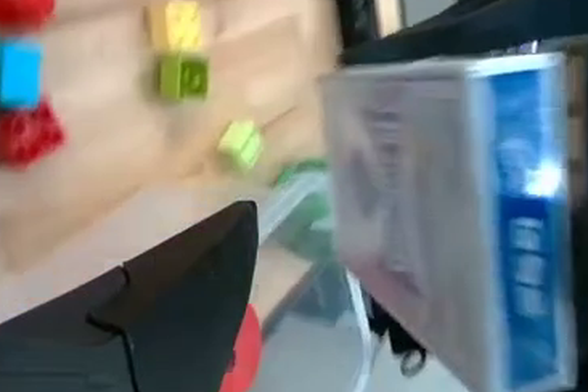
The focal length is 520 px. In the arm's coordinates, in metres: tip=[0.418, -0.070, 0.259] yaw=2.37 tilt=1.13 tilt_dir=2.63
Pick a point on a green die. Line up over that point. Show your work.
Green die: at (185, 68)
Going straight down, the gripper lands at: (414, 219)
Gap right in the picture ~ 0.192 m, ignoring height (the point only appears left of the landing spot because of the viewpoint)
Gap up in the picture ~ 0.033 m
Picture right, in the arm's axes = (cos(yaw), sin(yaw)) = (cos(2.37), sin(2.37)) = (-0.717, 0.697)
Picture up, in the arm's axes = (-sin(yaw), cos(yaw)) = (-0.697, -0.717)
Move = gap right * picture right + gap up * picture up = 0.192 * (-0.717, 0.697) + 0.033 * (-0.697, -0.717) = (-0.161, 0.110) m
Goal = tip + move = (0.418, -0.070) + (-0.161, 0.110) = (0.257, 0.040) m
Distance to move = sqrt((-0.161)**2 + 0.110**2) = 0.195 m
Already lined up (within 0.02 m)? 0.195 >= 0.02, so no
